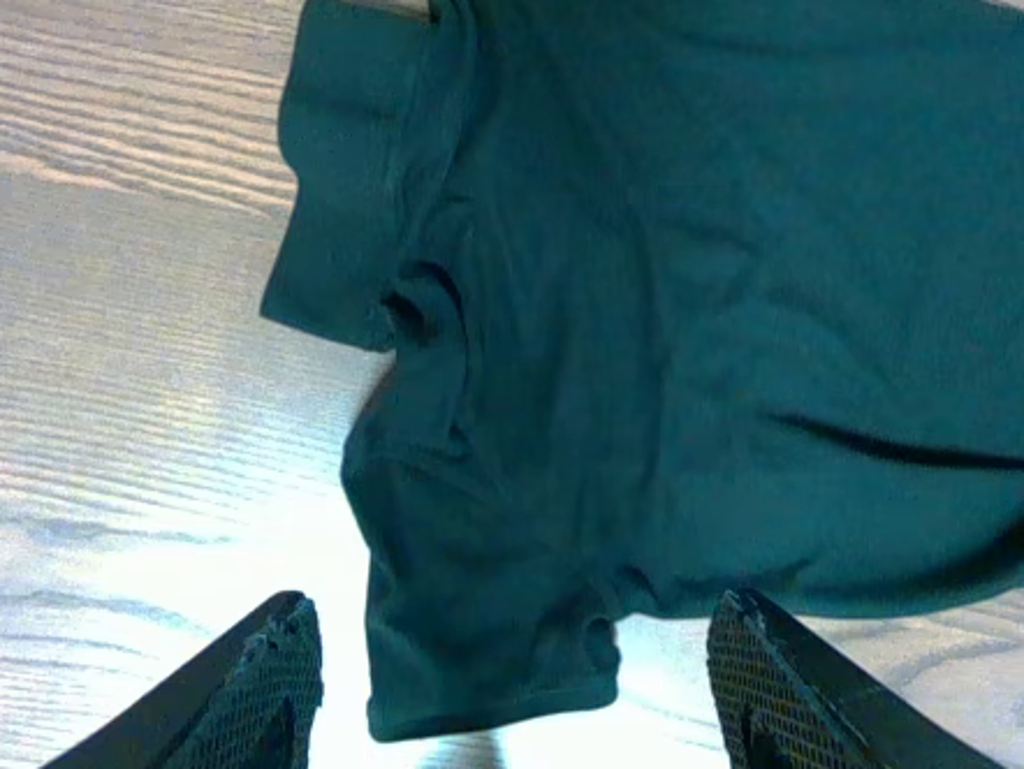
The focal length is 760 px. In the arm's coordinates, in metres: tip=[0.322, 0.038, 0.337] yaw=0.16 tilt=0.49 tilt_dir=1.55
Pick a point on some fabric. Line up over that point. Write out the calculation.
Fabric: at (777, 230)
Where the gripper would land: (456, 435)
Error right in the picture ≈ 0.193 m
Error up in the picture ≈ 0.124 m
Picture right, in the arm's axes = (cos(yaw), sin(yaw)) = (cos(0.16), sin(0.16)) = (0.987, 0.159)
Picture up, in the arm's axes = (-sin(yaw), cos(yaw)) = (-0.159, 0.987)
Move = error right × picture right + error up × picture up = 0.193 × (0.987, 0.159) + 0.124 × (-0.159, 0.987) = (0.171, 0.153) m
New position = tip + move = (0.322, 0.038) + (0.171, 0.153) = (0.493, 0.191) m
Length of the move = √(0.171² + 0.153²) = 0.229 m
Lined up before moving (within 0.02 m)? 0.229 ≥ 0.02, so no
